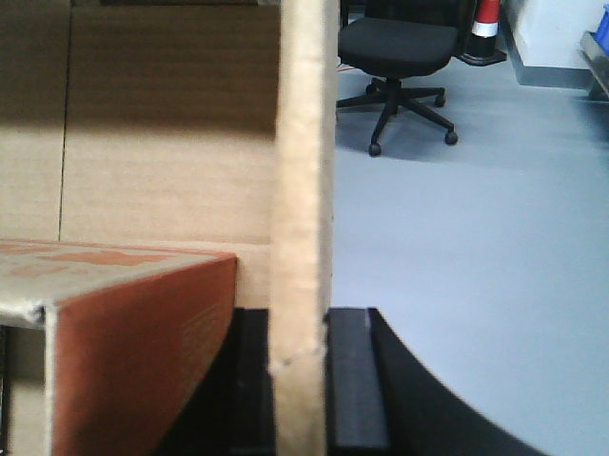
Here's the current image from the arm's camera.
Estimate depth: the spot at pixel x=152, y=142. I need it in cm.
about 27.2 cm
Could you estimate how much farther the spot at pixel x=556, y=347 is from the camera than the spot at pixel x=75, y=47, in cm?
about 109.6 cm
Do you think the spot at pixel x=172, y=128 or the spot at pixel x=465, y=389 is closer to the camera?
the spot at pixel x=172, y=128
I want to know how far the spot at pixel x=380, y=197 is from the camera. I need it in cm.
about 188.0 cm
